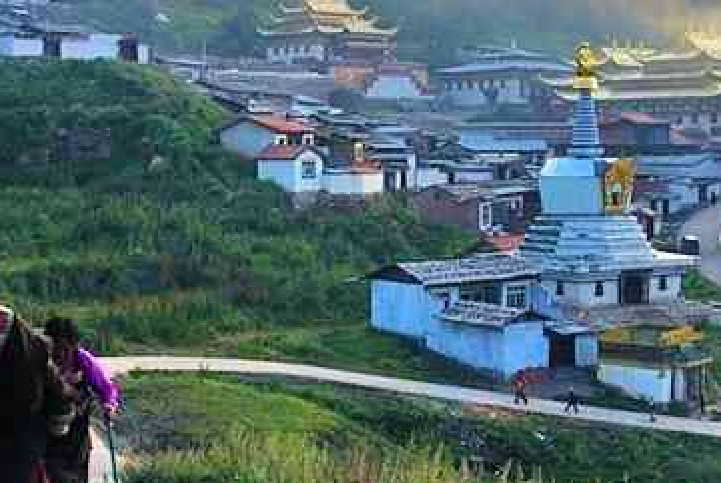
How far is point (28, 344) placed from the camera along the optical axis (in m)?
7.20

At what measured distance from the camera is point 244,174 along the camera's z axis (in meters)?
38.0

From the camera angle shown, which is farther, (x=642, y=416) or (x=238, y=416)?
(x=642, y=416)

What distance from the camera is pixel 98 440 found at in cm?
1705

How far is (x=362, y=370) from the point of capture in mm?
26733

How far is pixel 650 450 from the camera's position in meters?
22.2

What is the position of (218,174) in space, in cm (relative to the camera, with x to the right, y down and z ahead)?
(-387, -182, 3751)

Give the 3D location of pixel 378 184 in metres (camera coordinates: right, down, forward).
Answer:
(0.52, -1.65, 39.77)

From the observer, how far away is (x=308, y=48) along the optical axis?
244ft

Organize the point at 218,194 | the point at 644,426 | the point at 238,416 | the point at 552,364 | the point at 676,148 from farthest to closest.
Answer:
the point at 676,148 → the point at 218,194 → the point at 552,364 → the point at 644,426 → the point at 238,416

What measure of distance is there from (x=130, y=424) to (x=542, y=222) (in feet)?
58.0

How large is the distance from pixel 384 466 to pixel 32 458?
4.12 m

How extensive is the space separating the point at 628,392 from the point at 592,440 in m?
5.14

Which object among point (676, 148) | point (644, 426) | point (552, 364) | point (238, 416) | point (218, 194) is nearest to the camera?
point (238, 416)

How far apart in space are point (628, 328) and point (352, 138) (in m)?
15.7

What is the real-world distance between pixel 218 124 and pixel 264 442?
27984mm

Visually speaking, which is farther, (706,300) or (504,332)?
(706,300)

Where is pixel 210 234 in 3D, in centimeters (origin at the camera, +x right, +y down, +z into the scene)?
(-350, -17, 3224)

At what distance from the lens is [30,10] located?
7335 cm

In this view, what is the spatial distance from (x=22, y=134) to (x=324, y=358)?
47.8ft

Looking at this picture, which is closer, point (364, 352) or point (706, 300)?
point (364, 352)

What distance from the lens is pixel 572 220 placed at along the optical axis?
33.2m

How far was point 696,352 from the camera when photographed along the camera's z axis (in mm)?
28025
